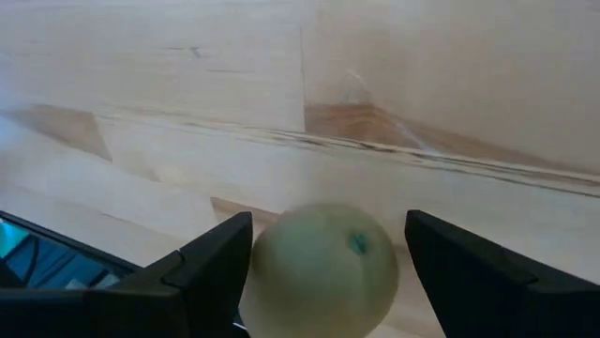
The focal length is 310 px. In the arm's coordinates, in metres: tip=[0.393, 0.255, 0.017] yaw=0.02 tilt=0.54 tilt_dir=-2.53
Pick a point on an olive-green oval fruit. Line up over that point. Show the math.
Olive-green oval fruit: at (323, 273)
Where the gripper would land: (335, 221)
Gap right in the picture ≈ 0.003 m
Gap up in the picture ≈ -0.005 m
Picture right, in the arm's axes = (cos(yaw), sin(yaw)) = (cos(0.02), sin(0.02)) = (1.000, 0.020)
Picture up, in the arm's axes = (-sin(yaw), cos(yaw)) = (-0.020, 1.000)
Move = gap right × picture right + gap up × picture up = 0.003 × (1.000, 0.020) + (-0.005) × (-0.020, 1.000) = (0.003, -0.005) m
Target = tip + move = (0.393, 0.255) + (0.003, -0.005) = (0.396, 0.250) m
Distance to move = √(0.003² + (-0.005)²) = 0.006 m
Lined up before the move (within 0.02 m)? 0.006 < 0.02, so yes
